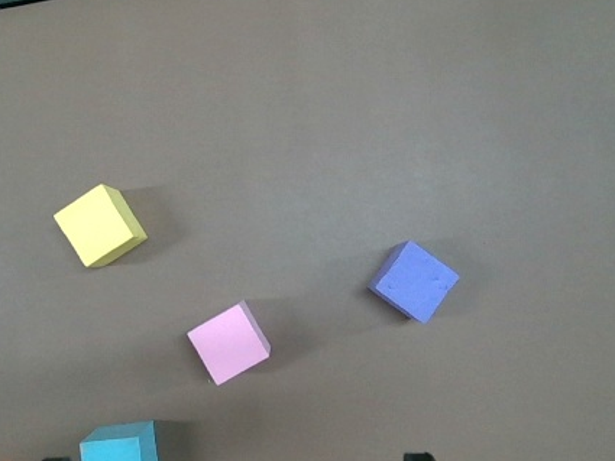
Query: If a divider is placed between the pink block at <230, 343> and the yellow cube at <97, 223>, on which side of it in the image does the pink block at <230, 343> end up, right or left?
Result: Right
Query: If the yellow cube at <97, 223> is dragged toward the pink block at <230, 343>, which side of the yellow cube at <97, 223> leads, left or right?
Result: Right
